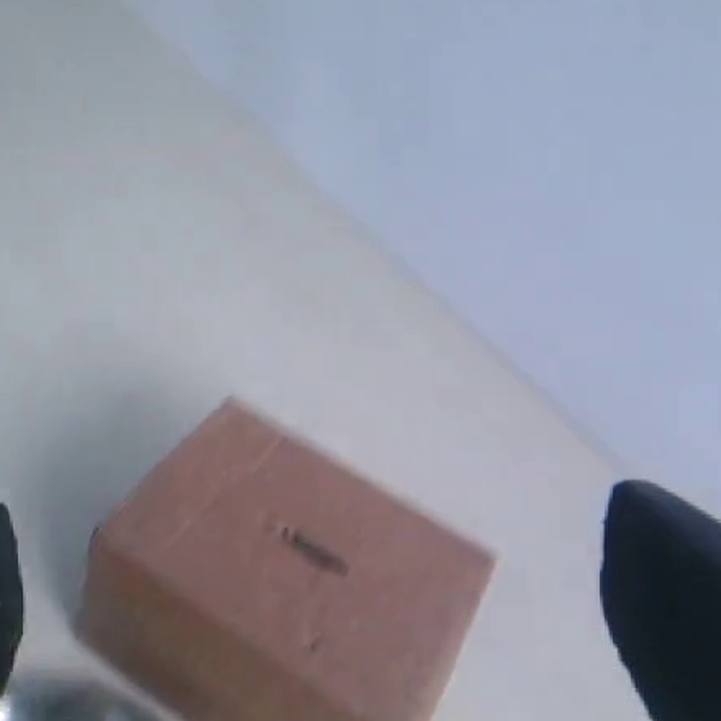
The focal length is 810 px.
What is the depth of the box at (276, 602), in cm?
42.6
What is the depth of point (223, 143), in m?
1.010
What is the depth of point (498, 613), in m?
0.580
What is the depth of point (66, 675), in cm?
48.5
